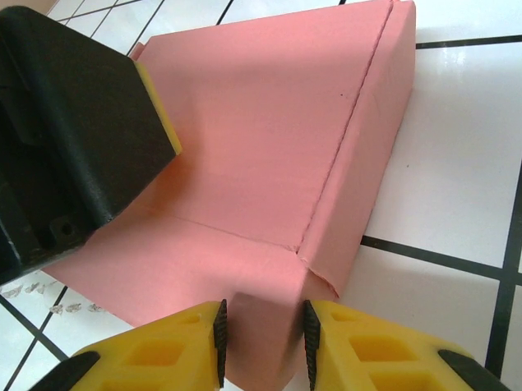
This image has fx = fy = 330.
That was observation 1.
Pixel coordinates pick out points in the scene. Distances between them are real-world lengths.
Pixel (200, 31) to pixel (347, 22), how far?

~8.0 cm

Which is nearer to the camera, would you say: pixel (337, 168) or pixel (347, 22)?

Pixel (337, 168)

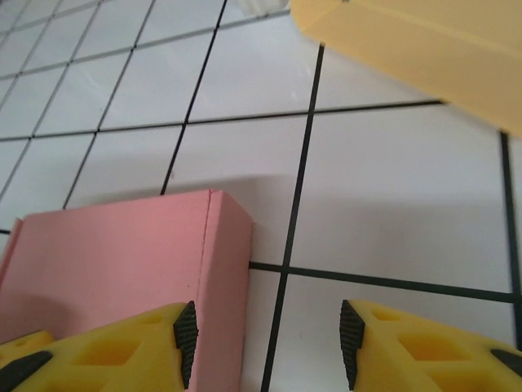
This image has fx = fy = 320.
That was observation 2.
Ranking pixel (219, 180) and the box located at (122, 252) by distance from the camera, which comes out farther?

Pixel (219, 180)

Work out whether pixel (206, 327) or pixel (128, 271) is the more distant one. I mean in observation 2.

Pixel (128, 271)

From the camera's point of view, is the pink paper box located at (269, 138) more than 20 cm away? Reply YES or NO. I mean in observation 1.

NO

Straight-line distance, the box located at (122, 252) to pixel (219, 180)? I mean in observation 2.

~7.6 cm

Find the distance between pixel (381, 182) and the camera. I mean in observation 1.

~13.1 cm

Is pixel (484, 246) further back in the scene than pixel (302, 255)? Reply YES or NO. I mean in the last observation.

NO

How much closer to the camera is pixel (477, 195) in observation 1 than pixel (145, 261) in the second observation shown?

4.3 cm

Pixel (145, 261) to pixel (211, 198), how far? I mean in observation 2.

~4.4 cm

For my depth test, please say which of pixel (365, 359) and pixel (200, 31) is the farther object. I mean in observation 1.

Pixel (200, 31)

